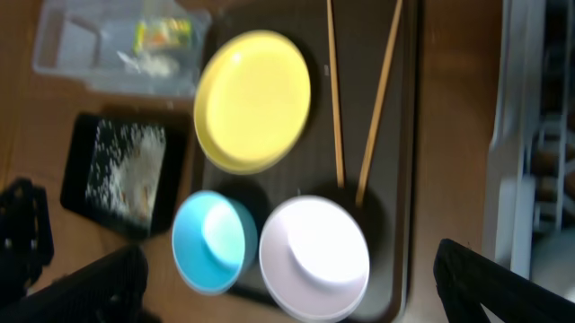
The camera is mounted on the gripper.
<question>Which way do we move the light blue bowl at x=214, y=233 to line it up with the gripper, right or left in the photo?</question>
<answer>right</answer>
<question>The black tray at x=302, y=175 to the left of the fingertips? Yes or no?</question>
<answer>no</answer>
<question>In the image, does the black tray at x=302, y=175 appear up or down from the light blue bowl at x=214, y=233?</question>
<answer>up</answer>
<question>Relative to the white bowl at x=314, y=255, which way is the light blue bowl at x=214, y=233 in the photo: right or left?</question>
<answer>left</answer>
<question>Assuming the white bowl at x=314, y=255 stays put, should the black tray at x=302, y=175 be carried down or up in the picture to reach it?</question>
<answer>down</answer>
